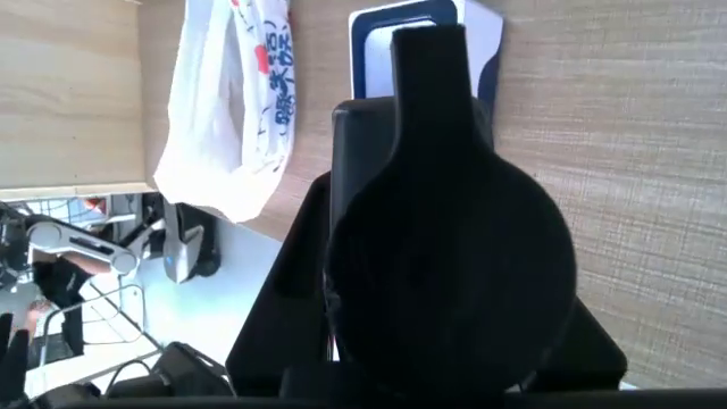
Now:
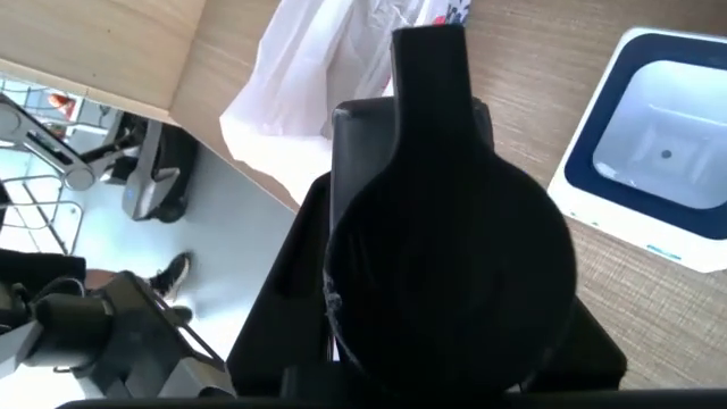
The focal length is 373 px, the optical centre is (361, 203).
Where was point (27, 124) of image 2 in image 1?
[67, 231]
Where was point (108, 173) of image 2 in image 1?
[147, 250]
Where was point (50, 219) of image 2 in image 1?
[119, 306]
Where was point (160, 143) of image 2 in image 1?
[178, 211]
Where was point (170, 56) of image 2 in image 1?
[131, 138]
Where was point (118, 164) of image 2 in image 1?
[152, 239]
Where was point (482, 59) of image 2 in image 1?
[319, 59]
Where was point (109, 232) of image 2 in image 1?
[168, 301]
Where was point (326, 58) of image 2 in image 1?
[223, 100]
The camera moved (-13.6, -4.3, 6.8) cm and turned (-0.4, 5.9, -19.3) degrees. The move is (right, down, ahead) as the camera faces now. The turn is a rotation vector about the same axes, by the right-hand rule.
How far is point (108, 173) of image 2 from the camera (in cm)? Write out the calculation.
Same point in image 1: (147, 250)
Lens distortion: small
Corrected for the turn = (147, 250) rotated by (0.4, -5.9, 19.3) degrees = (90, 165)
Disparity in x = 90 - 108 = -18 px
Pixels from centre = 90 - 361 = -271 px
Depth = (focal length * move right - pixels from centre * move ahead) / disparity = (373 * (-13.6) - (-271) * 6.8) / (-18) = (-5072.8 - (-1842.8)) / (-18) = -3230 / (-18) = 179.4 cm
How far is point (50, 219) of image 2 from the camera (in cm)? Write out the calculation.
Same point in image 1: (119, 306)
Lens distortion: small
Corrected for the turn = (119, 306) rotated by (0.4, -5.9, 19.3) degrees = (39, 212)
Disparity in x = 39 - 50 = -11 px
Pixels from centre = 39 - 361 = -322 px
Depth = (focal length * move right - pixels from centre * move ahead) / disparity = (373 * (-13.6) - (-322) * 6.8) / (-11) = (-5072.8 - (-2189.6)) / (-11) = -2883.2 / (-11) = 262.1 cm
